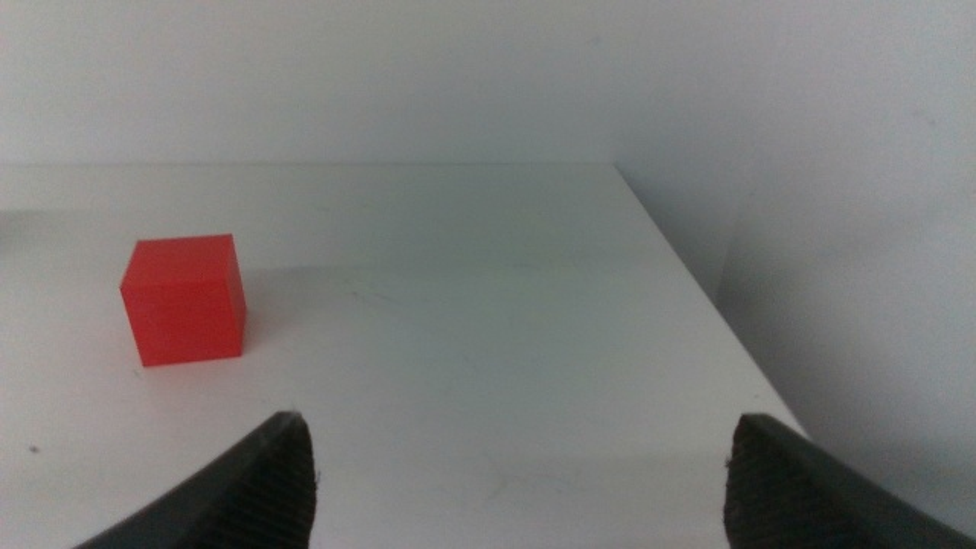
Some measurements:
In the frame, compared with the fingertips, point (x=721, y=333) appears higher.
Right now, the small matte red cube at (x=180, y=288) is 281 mm from the gripper tips.
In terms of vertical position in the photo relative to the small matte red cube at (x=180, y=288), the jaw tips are further down.
